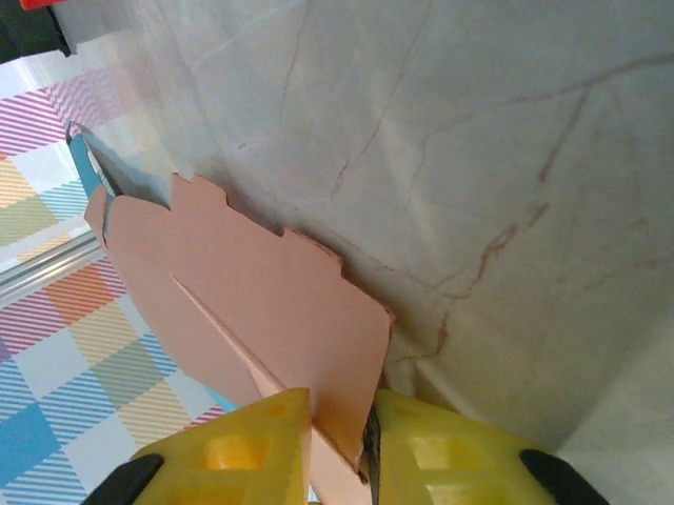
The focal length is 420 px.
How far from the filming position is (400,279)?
0.071 metres

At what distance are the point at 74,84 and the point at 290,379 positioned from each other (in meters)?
0.258

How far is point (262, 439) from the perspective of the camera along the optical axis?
0.230ft

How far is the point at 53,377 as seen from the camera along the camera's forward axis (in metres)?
0.678

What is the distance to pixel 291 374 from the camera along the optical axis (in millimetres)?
111

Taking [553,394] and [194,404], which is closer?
[553,394]

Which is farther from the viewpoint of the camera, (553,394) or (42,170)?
(42,170)

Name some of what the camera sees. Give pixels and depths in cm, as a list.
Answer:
- paper box [243,305]: 12.9 cm

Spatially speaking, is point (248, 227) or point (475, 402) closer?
point (475, 402)

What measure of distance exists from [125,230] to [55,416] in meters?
0.607

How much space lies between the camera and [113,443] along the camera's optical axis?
0.658m

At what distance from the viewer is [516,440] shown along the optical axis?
67 mm

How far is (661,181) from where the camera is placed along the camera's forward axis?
0.106ft

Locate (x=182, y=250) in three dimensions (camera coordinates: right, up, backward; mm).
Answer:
(-60, 1, -166)

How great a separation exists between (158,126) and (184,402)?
659 mm

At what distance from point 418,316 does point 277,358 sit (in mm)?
56

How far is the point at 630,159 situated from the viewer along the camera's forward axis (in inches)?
1.31

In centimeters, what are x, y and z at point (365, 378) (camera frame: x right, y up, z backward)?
(0.7, -2.5, -8.4)
